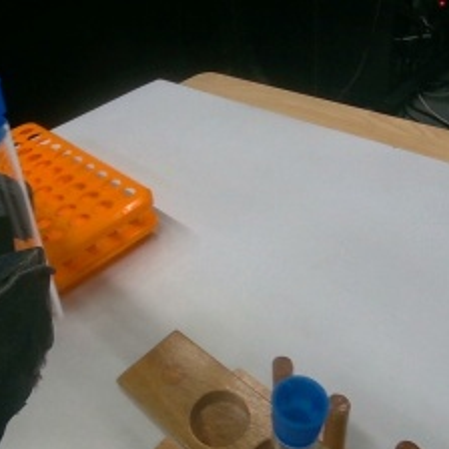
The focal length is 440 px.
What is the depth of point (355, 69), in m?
1.490
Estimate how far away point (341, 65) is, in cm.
150.3
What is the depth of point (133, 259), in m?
0.371
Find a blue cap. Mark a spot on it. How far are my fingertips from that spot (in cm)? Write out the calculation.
Where the fingertips would meet: at (252, 265), depth ≈ 11.2 cm
Blue cap: at (299, 395), depth ≈ 12.7 cm
Ahead = object depth − fingertip depth = 12.7 − 11.2 = 1.5 cm
Right of the fingertips ≈ 1.5 cm
Down from the fingertips ≈ 3.9 cm
Straight-line distance = √(ahead² + right² + down²) = √(1.5² + 1.5² + 3.9²) = 4.4 cm
